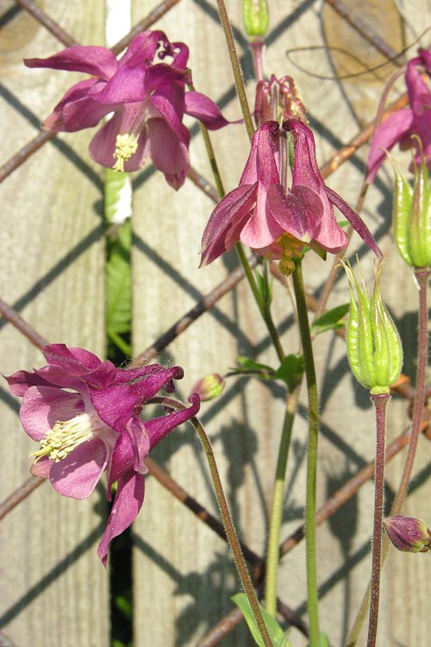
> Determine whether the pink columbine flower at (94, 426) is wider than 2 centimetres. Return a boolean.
true
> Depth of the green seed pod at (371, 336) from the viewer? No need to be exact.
That's 22 centimetres.
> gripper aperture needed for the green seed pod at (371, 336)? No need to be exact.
It measures about 1 centimetre.
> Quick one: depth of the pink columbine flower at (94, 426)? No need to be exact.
That's 23 centimetres.
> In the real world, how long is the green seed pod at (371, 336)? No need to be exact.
Around 3 centimetres, longest side.
